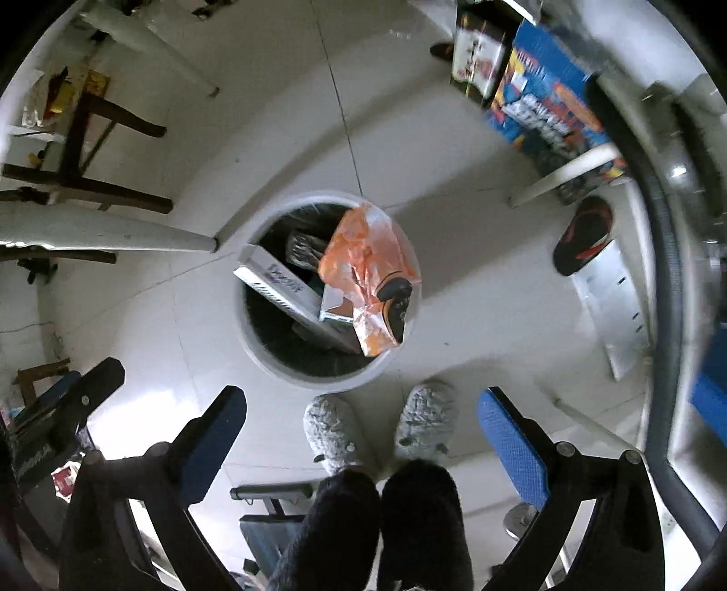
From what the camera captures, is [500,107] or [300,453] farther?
[300,453]

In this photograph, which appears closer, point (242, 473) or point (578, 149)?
point (578, 149)

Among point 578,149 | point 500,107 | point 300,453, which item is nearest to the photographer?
point 578,149

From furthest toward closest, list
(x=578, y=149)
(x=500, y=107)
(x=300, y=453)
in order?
(x=300, y=453), (x=500, y=107), (x=578, y=149)

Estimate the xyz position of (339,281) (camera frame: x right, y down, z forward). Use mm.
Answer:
(-21, -23, 249)

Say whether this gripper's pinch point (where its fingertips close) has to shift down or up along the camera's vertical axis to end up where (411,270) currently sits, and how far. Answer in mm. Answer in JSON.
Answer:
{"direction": "up", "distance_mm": 75}

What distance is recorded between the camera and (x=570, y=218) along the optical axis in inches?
19.06

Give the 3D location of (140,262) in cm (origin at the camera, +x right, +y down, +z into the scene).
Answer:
(-73.1, -14.7, 69.4)

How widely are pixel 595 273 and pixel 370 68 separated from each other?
0.742m

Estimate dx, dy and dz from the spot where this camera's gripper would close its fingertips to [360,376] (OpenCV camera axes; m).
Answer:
(-0.005, 0.043, 0.187)

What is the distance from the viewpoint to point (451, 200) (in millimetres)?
532

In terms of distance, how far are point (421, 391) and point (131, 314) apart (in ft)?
3.094

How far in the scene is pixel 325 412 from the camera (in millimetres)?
546

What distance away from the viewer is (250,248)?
0.306 m

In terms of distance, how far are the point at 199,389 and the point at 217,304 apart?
26.5 cm

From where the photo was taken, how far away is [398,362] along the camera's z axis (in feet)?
1.892

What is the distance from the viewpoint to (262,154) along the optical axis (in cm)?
59.4

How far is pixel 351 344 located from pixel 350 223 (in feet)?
0.604

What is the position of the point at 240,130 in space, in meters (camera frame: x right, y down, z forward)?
(-0.339, -0.484, 0.601)

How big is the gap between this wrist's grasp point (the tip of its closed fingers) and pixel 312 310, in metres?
0.227

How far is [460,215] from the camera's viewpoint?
1.745 ft

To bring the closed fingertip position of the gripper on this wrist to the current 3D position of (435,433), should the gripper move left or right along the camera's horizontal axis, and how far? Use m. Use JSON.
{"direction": "right", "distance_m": 0.138}

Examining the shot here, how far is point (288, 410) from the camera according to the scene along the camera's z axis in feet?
2.071

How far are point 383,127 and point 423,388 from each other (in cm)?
57.4

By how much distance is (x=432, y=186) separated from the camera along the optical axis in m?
0.536

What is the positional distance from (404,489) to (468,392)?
25.1 cm
